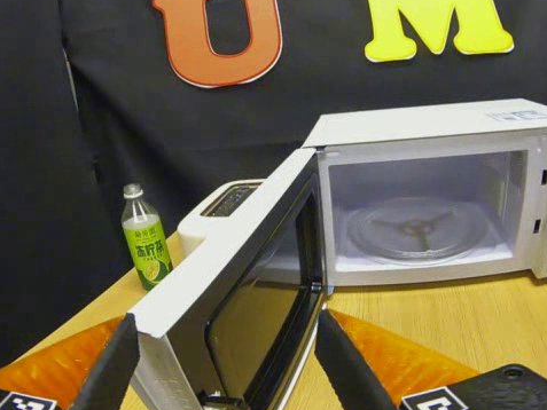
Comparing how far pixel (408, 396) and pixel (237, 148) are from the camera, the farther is pixel (237, 148).
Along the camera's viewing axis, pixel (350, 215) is 62.4 centimetres out.
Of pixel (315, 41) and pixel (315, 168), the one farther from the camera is pixel (315, 41).
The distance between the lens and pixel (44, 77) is 64.0 centimetres.
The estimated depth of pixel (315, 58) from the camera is 70.1 centimetres.
